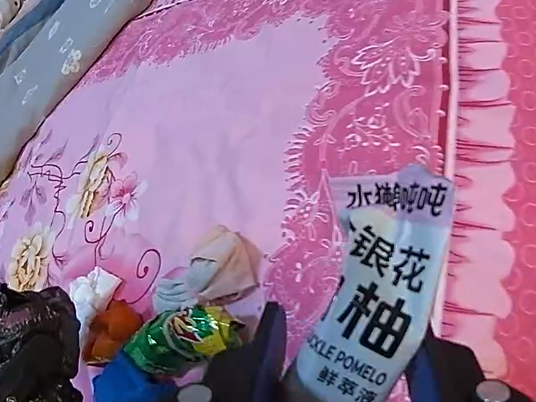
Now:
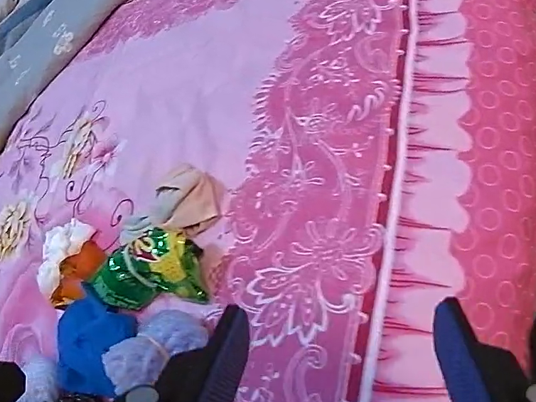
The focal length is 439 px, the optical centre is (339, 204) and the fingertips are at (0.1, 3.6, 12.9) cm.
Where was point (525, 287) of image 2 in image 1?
out of view
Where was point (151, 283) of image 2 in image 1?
[191, 356]
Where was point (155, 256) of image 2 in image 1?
[198, 337]
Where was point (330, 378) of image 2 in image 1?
out of view
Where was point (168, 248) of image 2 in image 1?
[211, 331]
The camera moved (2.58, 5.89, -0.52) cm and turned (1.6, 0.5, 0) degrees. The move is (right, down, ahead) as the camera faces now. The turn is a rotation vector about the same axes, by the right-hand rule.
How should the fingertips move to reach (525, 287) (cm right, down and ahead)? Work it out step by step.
Match in image 1: out of view, so can't triangulate
Depth by eye ≈ 25.2 cm
Right of the camera ≈ 11.6 cm
Down from the camera ≈ 5.1 cm
Offset = (right, down, depth) - fingertips = (11.6, 5.1, 25.2) - (0.1, 3.6, 12.9) = (11.5, 1.5, 12.3) cm
Is that point where the fingertips would close? no
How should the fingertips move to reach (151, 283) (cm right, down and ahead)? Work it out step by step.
Match in image 1: (191, 356)
Lens distortion: too large to triangulate
Depth by eye ≈ 28.7 cm
Right of the camera ≈ -13.4 cm
Down from the camera ≈ 5.6 cm
Offset = (right, down, depth) - fingertips = (-13.4, 5.6, 28.7) - (0.1, 3.6, 12.9) = (-13.5, 2.0, 15.8) cm
Is that point where the fingertips would close? no
